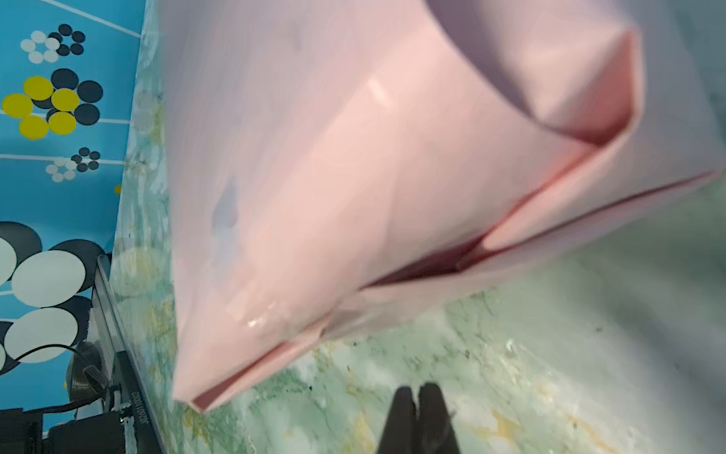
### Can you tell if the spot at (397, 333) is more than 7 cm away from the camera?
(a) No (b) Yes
b

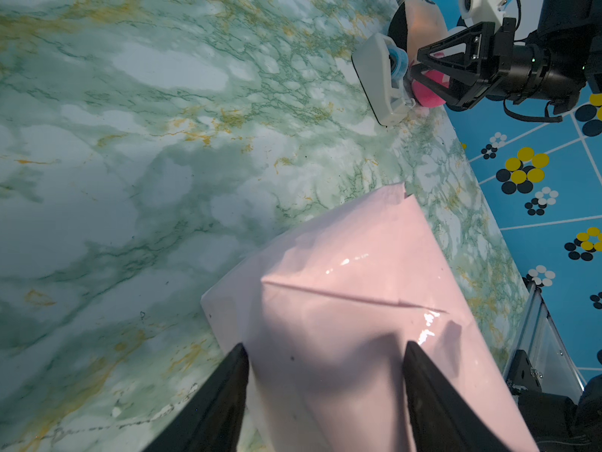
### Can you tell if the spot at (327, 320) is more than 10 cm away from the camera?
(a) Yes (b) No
b

